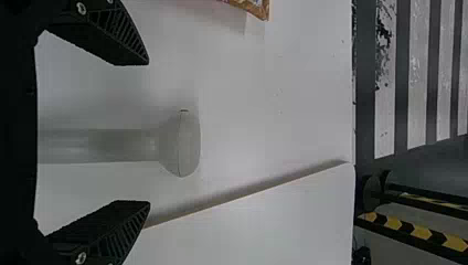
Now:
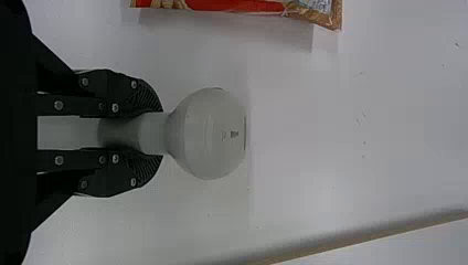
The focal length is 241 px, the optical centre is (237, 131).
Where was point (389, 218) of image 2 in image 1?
[295, 167]
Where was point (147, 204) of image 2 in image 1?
[106, 165]
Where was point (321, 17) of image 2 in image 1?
[254, 8]
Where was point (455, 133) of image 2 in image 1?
[337, 105]
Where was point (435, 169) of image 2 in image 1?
[325, 131]
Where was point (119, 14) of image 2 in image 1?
out of view
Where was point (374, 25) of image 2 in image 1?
[290, 18]
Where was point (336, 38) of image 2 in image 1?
[263, 24]
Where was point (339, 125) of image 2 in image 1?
[263, 97]
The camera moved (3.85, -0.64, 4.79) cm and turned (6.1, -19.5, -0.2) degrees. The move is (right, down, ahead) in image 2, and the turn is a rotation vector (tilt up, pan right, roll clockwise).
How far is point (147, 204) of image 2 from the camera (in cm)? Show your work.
Same point in image 1: (106, 165)
Lens distortion: small
Without the rotation = (106, 165) rotated by (-6.1, 19.5, 0.2) degrees = (197, 186)
Parallax in x = 197 - 147 = 50 px
Pixels from centre = 197 - 237 = -40 px
Depth = (focal length · move right - pixels from centre · move ahead) / parallax = (241 · 3.85 - (-40) · 4.79) / 50 = (927.85 - (-191.6)) / 50 = 1119.45 / 50 = 22.4 cm
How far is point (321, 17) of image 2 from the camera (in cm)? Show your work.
Same point in image 1: (254, 8)
Lens distortion: small
Without the rotation = (254, 8) rotated by (-6.1, 19.5, 0.2) degrees = (339, 30)
Parallax in x = 339 - 321 = 18 px
Pixels from centre = 339 - 237 = 102 px
Depth = (focal length · move right - pixels from centre · move ahead) / parallax = (241 · 3.85 - 102 · 4.79) / 18 = (927.85 - 488.58) / 18 = 439.27 / 18 = 24.4 cm
